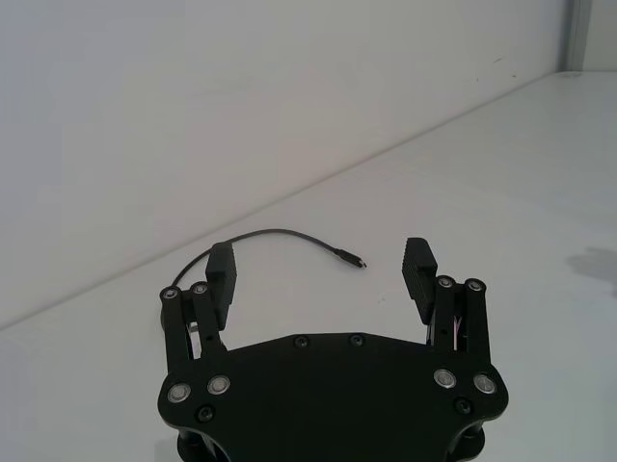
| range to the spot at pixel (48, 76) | 35.4 cm |
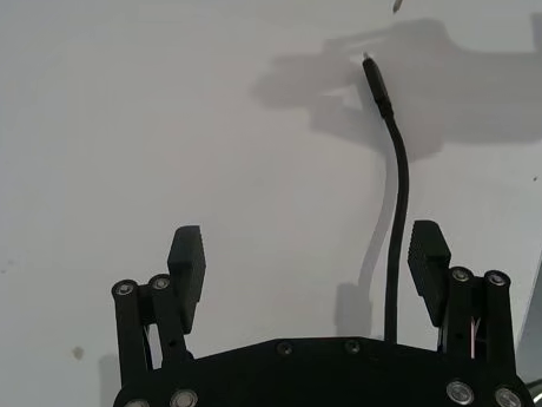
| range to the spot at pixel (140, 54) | 30.7 cm |
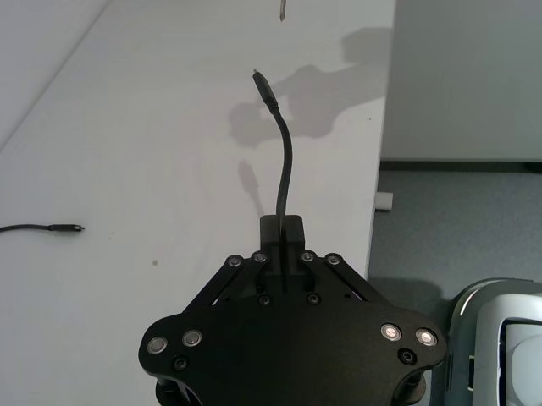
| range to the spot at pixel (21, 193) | 34.4 cm |
